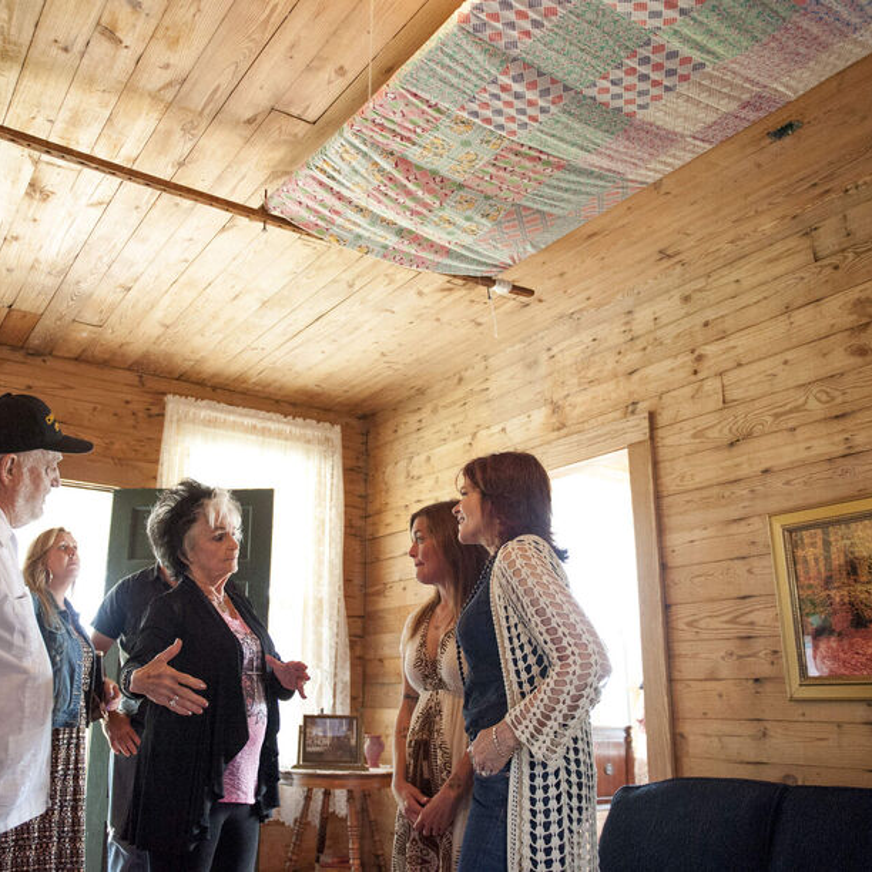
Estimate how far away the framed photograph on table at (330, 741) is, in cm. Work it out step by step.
Edge pixels: (298, 742), (362, 742)
Real size ≈ 29.3 cm
Size in the image = 362 − 298 = 64 px
Focal length ≈ 880 px
Depth = focal length × real size ÷ size in the image = 880 × 29.3 ÷ 64 = 402.9 cm
